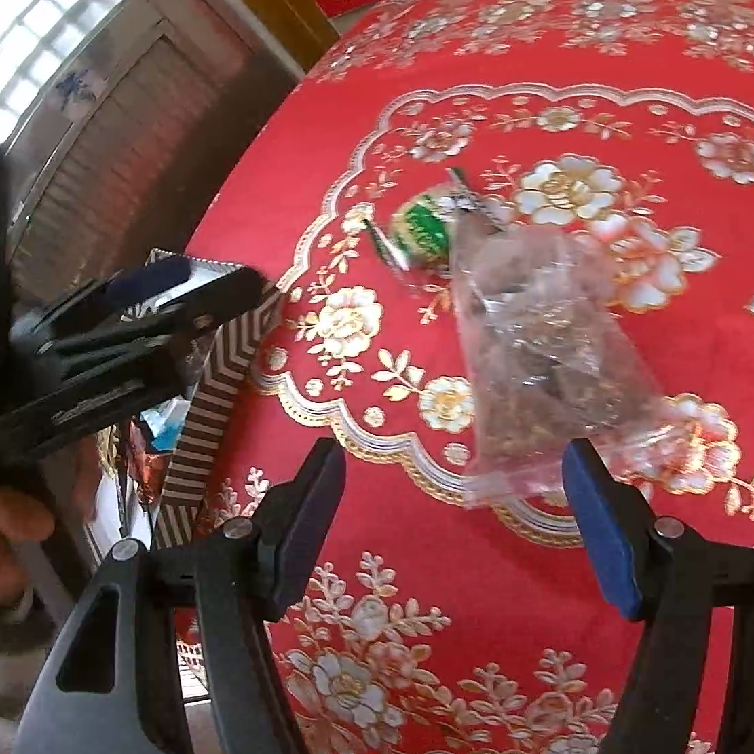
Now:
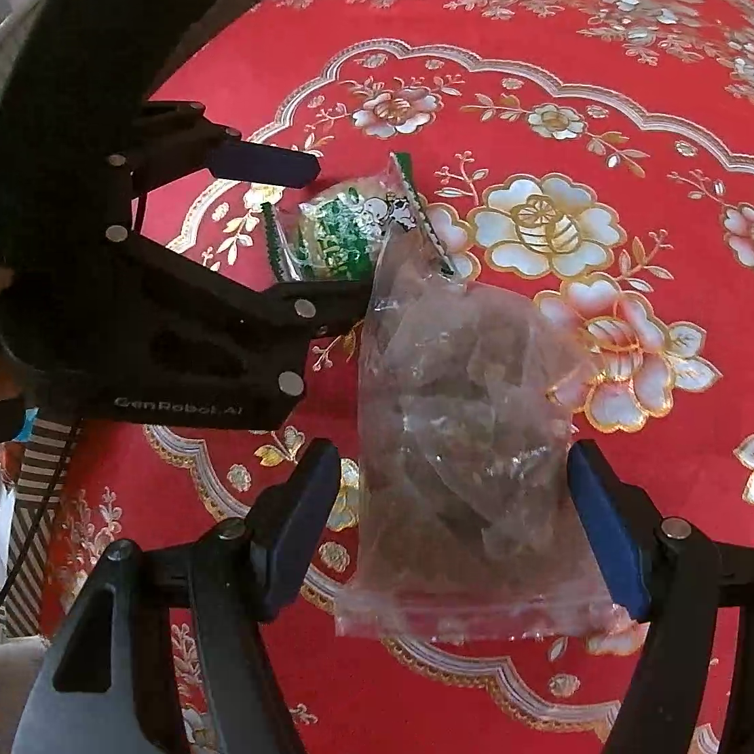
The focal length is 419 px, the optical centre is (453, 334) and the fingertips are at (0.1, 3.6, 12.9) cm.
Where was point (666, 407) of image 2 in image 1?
[682, 287]
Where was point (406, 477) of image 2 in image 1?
[498, 364]
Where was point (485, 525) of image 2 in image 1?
[563, 380]
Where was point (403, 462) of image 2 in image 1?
[494, 355]
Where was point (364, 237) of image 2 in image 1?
[442, 223]
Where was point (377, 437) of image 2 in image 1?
[473, 349]
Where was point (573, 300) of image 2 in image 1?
[597, 233]
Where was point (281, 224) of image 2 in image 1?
[381, 231]
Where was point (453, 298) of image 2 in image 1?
[507, 239]
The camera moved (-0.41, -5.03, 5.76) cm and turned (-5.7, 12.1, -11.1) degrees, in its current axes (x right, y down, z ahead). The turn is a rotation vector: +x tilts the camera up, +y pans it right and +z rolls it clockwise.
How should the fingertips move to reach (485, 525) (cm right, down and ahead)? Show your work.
In image 1: (563, 380)
Lens distortion: too large to triangulate
Depth by eye ~ 11.1 cm
Right of the camera ~ 0.9 cm
Down from the camera ~ 5.5 cm
From the fingertips = (right, down, depth) - fingertips = (0.9, 5.5, 11.1) - (0.1, 3.6, 12.9) = (0.8, 1.9, -1.8) cm
Would closing now pinch that exact spot? maybe
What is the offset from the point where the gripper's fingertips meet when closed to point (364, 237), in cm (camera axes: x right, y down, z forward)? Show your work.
In image 1: (442, 223)
Lens distortion: small
Corrected for the turn = (442, 223) rotated by (5.7, -12.1, 11.1) degrees = (378, 165)
Parallax in y = 165 - 237 = -72 px
Pixels from centre = 165 - 334 = -169 px
Depth = (focal length * move down - pixels from centre * move ahead) / parallax = (419 * (-5.03) - (-169) * 5.76) / (-72) = (-2107.57 - (-973.44)) / (-72) = -1134.13 / (-72) = 15.8 cm
Right of the camera ~ -3.5 cm
Down from the camera ~ -3.8 cm
From the fingertips = (right, down, depth) - fingertips = (-3.5, -3.8, 15.8) - (0.1, 3.6, 12.9) = (-3.6, -7.4, 2.9) cm
Would closing now pinch that exact spot? no
